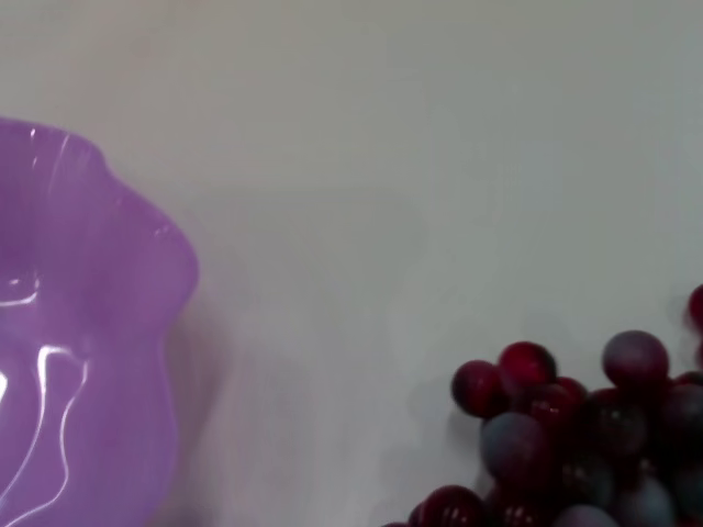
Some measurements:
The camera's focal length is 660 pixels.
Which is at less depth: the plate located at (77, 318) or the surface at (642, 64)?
the plate located at (77, 318)
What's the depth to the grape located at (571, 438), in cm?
18.3 centimetres
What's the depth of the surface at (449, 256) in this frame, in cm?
28.1 centimetres
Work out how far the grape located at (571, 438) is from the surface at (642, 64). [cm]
25.8 centimetres
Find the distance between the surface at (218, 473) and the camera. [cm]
22.5 centimetres
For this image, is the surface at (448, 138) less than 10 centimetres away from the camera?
no
